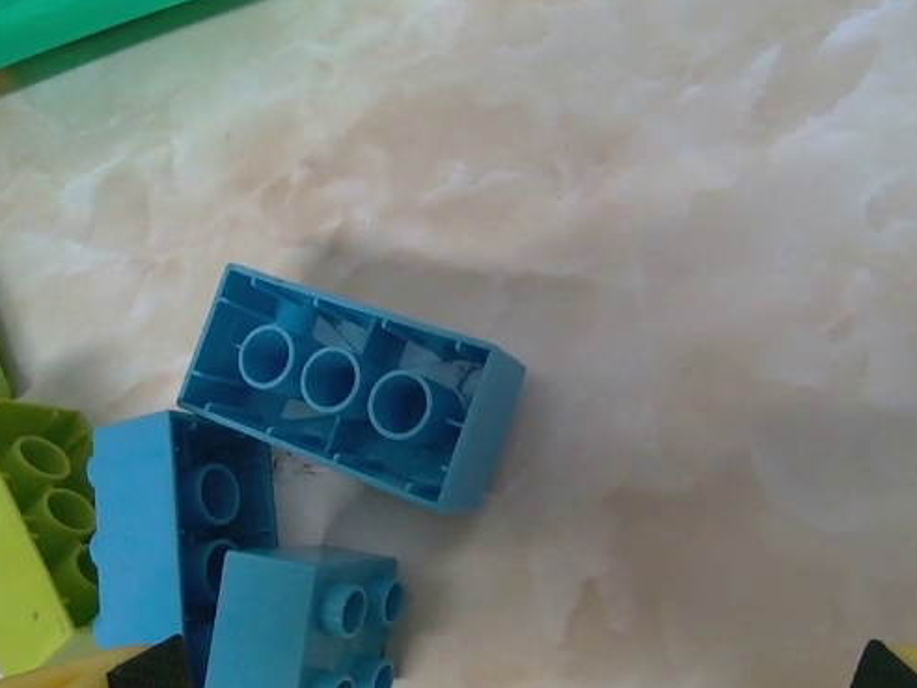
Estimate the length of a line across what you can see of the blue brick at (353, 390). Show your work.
Actual size ≈ 6.6 cm
Edges: (200, 339), (504, 441)
Size in the image = √((504 − 200)² + (441 − 339)²) = 321 px
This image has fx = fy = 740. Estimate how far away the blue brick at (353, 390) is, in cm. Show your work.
Distance = focal length × actual size ÷ size in the image = 740 × 6.6 ÷ 321 = 15.2 cm
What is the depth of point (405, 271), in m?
0.165
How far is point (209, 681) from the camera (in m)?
0.129
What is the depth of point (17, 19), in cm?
16.8
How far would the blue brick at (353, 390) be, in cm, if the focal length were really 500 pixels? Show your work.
Distance = focal length × actual size ÷ size in the image = 500 × 6.6 ÷ 321 = 10.3 cm
